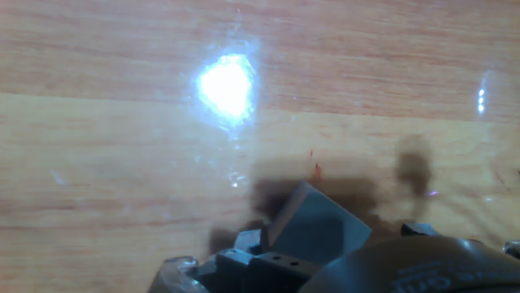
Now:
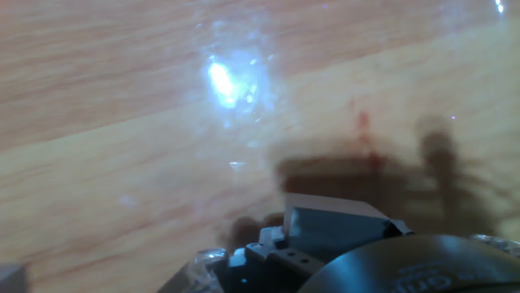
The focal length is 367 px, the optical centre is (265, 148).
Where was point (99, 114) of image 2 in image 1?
[65, 84]
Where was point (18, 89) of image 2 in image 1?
out of view
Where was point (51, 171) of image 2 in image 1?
out of view
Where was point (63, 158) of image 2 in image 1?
[14, 115]
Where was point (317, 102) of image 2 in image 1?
[281, 141]
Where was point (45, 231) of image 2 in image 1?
out of view
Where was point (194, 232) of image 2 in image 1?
[120, 229]
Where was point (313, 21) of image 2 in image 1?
[300, 65]
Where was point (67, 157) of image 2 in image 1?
[18, 115]
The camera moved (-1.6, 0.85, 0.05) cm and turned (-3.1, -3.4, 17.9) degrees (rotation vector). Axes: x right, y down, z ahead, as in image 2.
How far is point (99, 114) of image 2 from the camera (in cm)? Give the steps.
Match in image 1: (65, 84)
Lens distortion: small
Without the rotation = (65, 84) rotated by (3.1, 3.4, -17.9) degrees = (78, 126)
Parallax in x = 78 − 99 = -21 px
Pixels from centre = 78 − 265 = -187 px
Depth = (focal length × move right − pixels from centre × move ahead) ÷ parallax = (367 × (-1.6) − (-187) × 0.05) ÷ (-21) = (-587.2 − (-9.35)) ÷ (-21) = -577.85 ÷ (-21) = 27.5 cm
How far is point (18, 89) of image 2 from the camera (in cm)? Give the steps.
Match in image 1: out of view, so can't triangulate
Depth ≈ 27.6 cm
